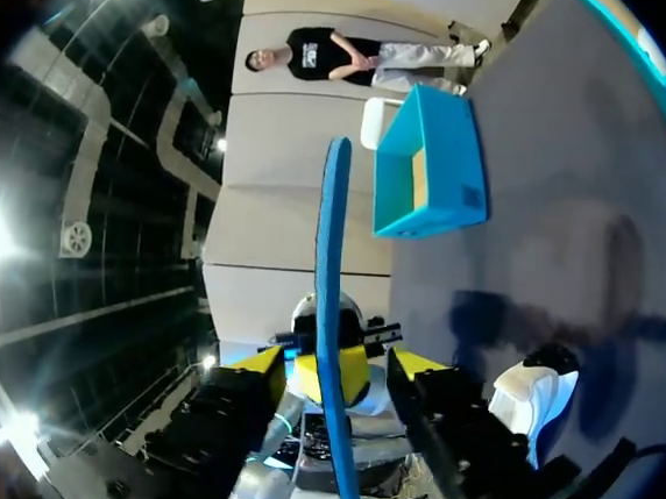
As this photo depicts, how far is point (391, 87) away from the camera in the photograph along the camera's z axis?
1.516 m

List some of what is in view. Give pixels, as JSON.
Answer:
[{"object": "insole", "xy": [332, 241]}]

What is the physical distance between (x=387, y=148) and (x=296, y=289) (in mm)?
1244

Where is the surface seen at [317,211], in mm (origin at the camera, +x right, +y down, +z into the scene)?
(-120, -295, 1863)

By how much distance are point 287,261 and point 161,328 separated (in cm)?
460.7

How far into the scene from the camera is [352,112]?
176.8 cm

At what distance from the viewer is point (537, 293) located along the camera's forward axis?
0.881 feet

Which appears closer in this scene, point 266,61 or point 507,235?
point 507,235

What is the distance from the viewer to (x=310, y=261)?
172.0 cm

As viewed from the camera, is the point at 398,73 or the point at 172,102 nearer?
the point at 398,73

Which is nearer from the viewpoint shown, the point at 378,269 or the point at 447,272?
the point at 447,272

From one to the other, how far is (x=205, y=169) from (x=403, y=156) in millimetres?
5643

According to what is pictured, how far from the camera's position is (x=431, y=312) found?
2.016 ft

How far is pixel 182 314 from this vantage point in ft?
16.457

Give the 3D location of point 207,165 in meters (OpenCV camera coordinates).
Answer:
(-3.020, -2.048, 5.135)

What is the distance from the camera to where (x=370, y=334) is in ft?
0.744

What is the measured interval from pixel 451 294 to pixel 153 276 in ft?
17.357

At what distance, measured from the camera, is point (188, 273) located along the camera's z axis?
520.8cm
